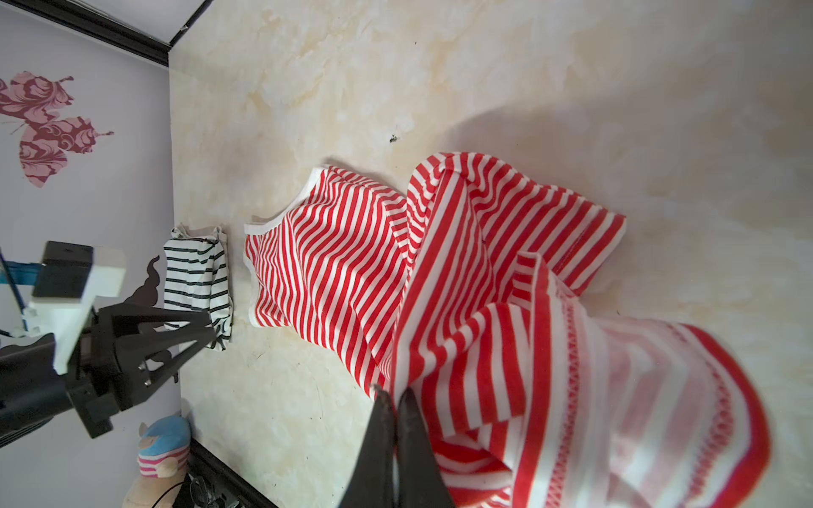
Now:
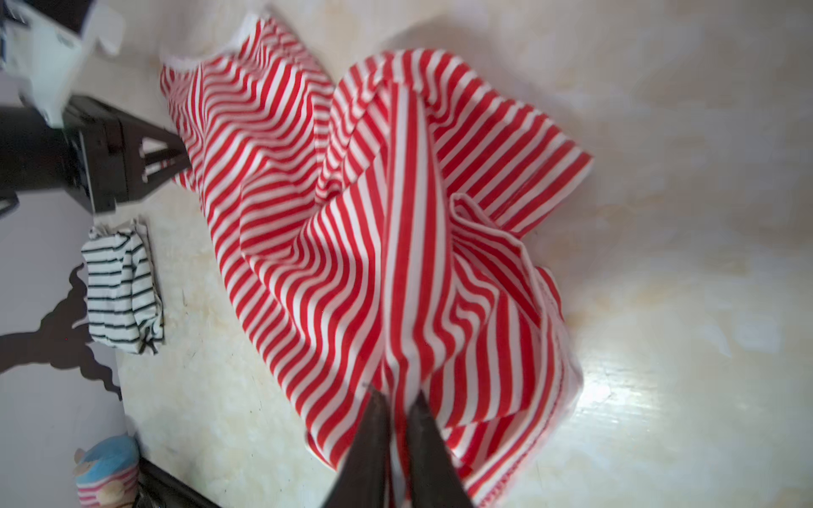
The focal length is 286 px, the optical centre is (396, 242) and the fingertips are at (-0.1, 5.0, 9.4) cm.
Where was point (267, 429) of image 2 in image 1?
[326, 436]
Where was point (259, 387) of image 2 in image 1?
[322, 398]
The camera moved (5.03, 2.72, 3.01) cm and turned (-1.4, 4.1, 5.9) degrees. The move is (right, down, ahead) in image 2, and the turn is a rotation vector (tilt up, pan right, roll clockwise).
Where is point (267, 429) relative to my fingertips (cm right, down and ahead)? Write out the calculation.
In image 1: (326, 436)
Lens distortion: small
Without the rotation = (326, 436) rotated by (1.4, -4.1, -5.9) degrees = (325, 436)
Disparity in x = 325 - 267 = 58 px
Pixels from centre = 325 - 396 = -71 px
Depth = (focal length * move right - pixels from centre * move ahead) / disparity = (286 * 5.03 - (-71) * 3.01) / 58 = (1438.58 - (-213.71)) / 58 = 1652.29 / 58 = 28.5 cm
Right of the camera: about -12.8 cm
Down from the camera: about 17.5 cm
Offset = (right, down, depth) - fingertips = (-12.8, 17.5, 28.5) - (-0.1, 5.0, 9.4) = (-12.7, 12.5, 19.1) cm
Would the fingertips close on that exact spot? no
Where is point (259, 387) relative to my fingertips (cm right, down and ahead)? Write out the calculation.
In image 1: (322, 398)
Lens distortion: small
Without the rotation = (322, 398) rotated by (1.4, -4.1, -5.9) degrees = (317, 400)
Disparity in x = 317 - 259 = 58 px
Pixels from centre = 317 - 396 = -79 px
Depth = (focal length * move right - pixels from centre * move ahead) / disparity = (286 * 5.03 - (-79) * 3.01) / 58 = (1438.58 - (-237.79)) / 58 = 1676.37 / 58 = 28.9 cm
Right of the camera: about -13.9 cm
Down from the camera: about 13.8 cm
Offset = (right, down, depth) - fingertips = (-13.9, 13.8, 28.9) - (-0.1, 5.0, 9.4) = (-13.8, 8.8, 19.5) cm
Would the fingertips close on that exact spot? no
